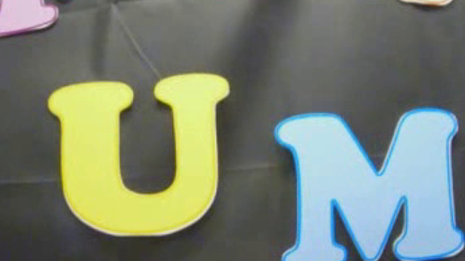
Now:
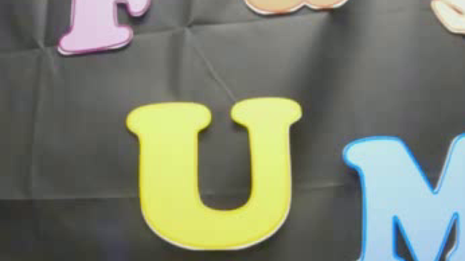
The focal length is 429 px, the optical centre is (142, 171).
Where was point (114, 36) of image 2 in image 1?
[40, 16]
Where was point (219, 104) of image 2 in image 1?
[143, 82]
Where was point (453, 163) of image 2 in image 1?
[400, 142]
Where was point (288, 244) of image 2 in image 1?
[217, 229]
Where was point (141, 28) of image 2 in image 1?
[68, 7]
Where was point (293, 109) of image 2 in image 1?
[220, 85]
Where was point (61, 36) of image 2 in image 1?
out of view
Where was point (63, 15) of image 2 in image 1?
out of view
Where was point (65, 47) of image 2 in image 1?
out of view
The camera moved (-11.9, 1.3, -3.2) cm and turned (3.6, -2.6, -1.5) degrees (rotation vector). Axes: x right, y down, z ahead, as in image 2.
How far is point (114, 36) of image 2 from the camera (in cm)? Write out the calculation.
Match in image 1: (40, 16)
Lens distortion: too large to triangulate
Depth ≈ 100.4 cm
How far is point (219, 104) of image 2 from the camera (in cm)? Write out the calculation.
Match in image 1: (143, 82)
Lens distortion: too large to triangulate
Depth ≈ 90.1 cm
